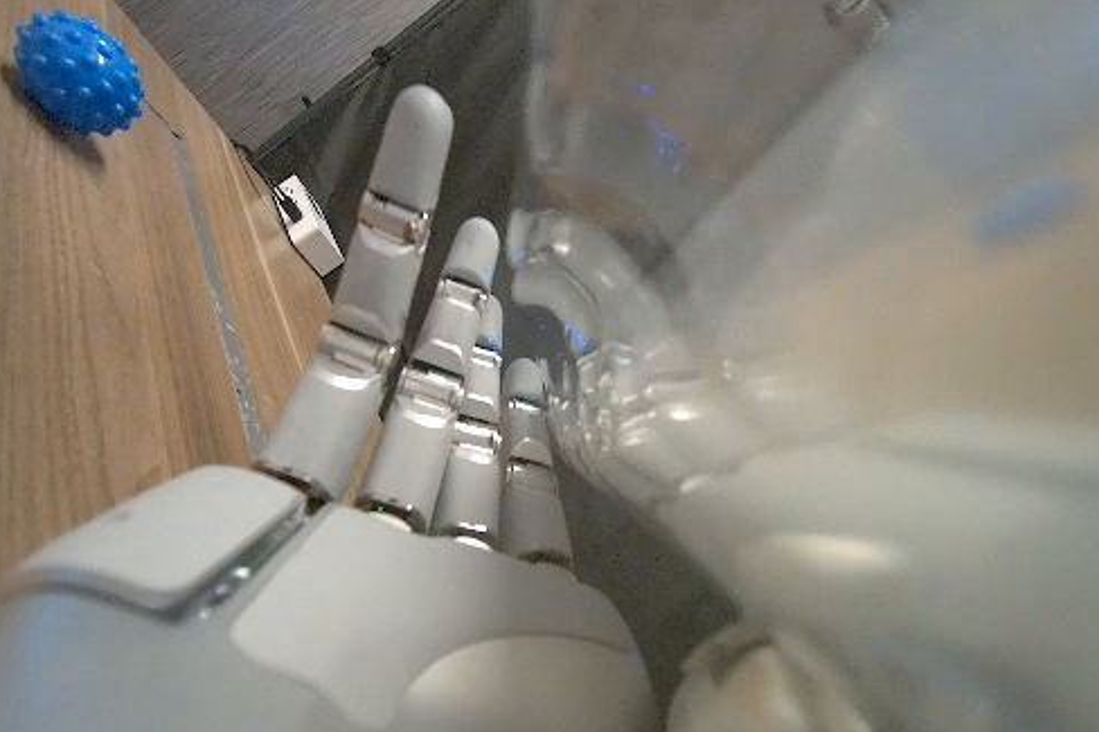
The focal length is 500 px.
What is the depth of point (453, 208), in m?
0.721
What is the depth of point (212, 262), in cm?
45.6
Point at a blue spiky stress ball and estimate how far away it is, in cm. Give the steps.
Pixel: (77, 66)
Edge pixels: (43, 105), (112, 37)
Apparent span = sqrt((112 - 43)^2 + (105 - 37)^2) = 97 px
True span ≈ 5.8 cm
Depth = focal length * true span / apparent span = 500 * 5.8 / 97 = 29.9 cm
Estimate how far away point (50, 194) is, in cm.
29.6
